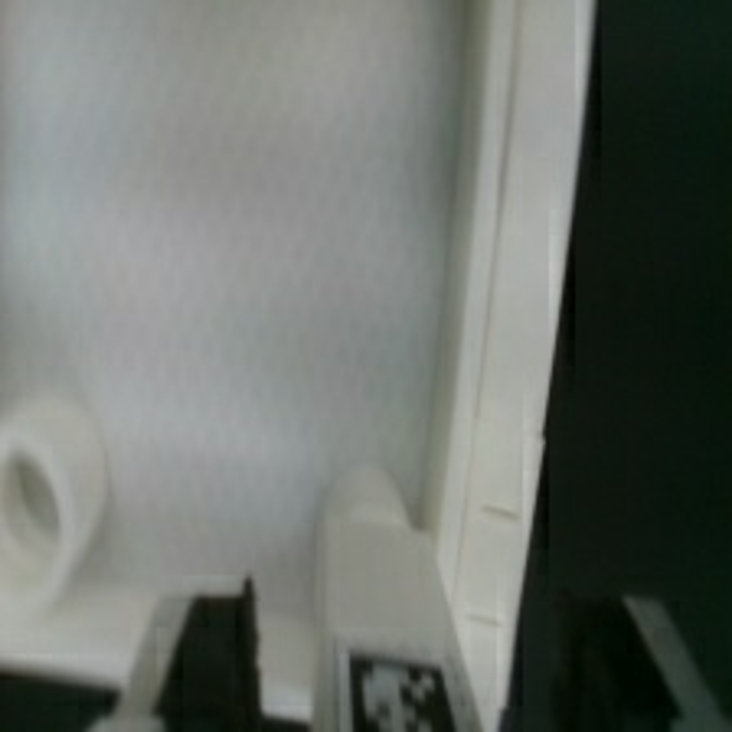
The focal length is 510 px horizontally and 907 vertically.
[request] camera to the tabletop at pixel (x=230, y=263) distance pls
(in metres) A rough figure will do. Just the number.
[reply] 0.17
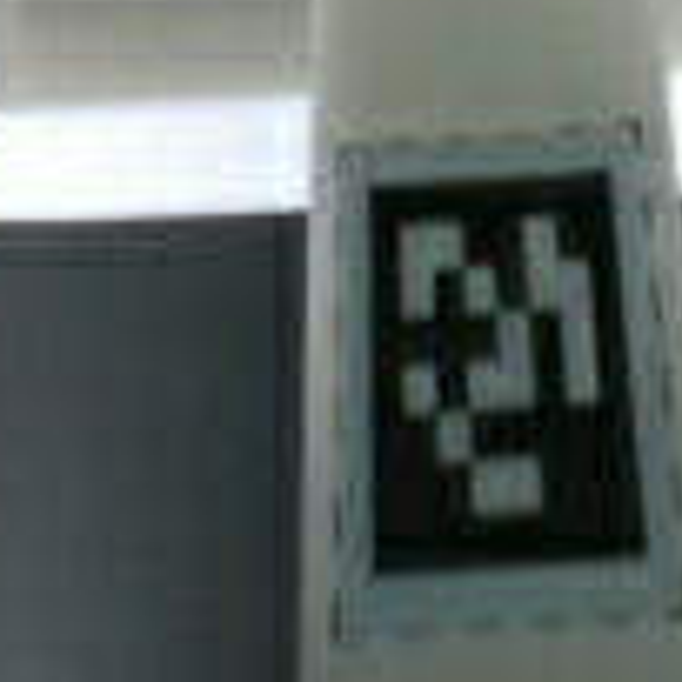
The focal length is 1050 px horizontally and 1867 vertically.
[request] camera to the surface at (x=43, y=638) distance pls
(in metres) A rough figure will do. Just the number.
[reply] 0.40
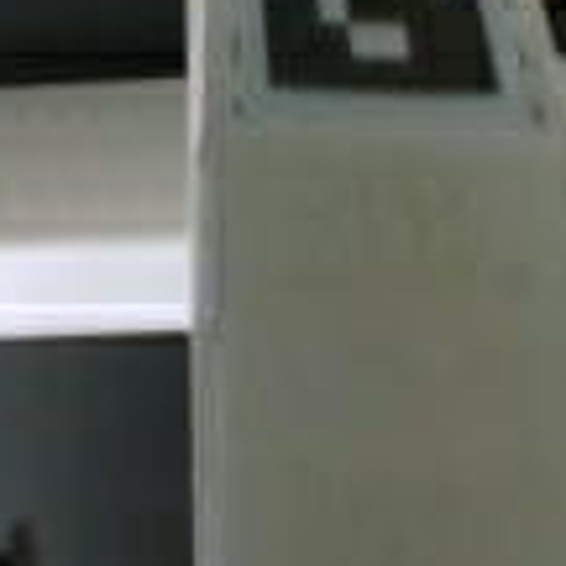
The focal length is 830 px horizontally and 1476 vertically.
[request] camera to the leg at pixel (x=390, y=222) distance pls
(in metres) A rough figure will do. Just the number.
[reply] 0.06
